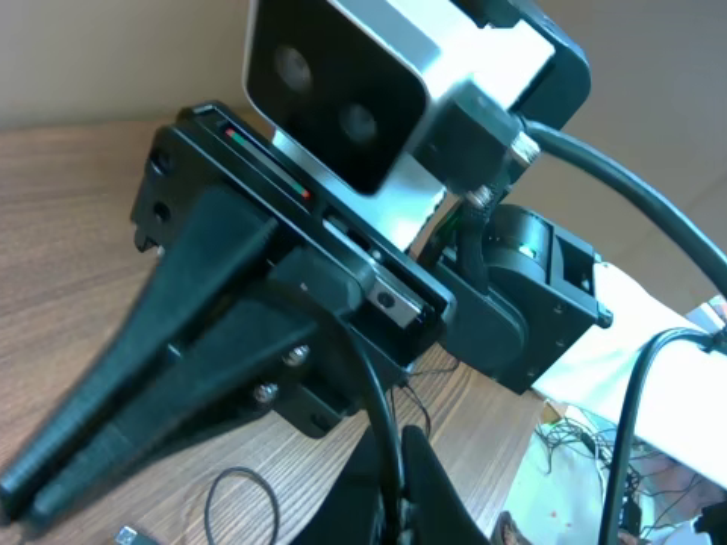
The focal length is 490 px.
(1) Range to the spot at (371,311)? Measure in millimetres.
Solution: 155
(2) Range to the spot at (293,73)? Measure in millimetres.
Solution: 114
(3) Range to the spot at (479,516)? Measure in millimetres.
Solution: 669
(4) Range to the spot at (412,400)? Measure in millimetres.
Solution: 731
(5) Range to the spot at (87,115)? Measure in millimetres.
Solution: 713
